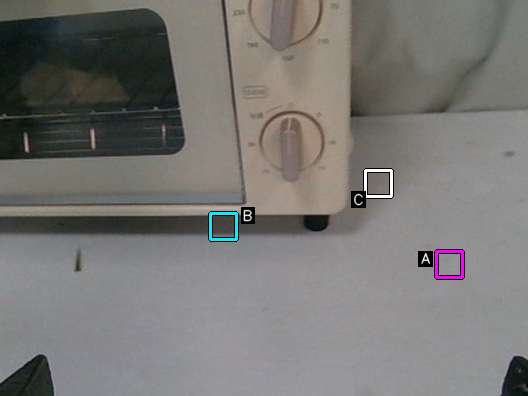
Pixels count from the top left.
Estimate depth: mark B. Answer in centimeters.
39.8cm

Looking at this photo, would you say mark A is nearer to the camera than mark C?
Yes

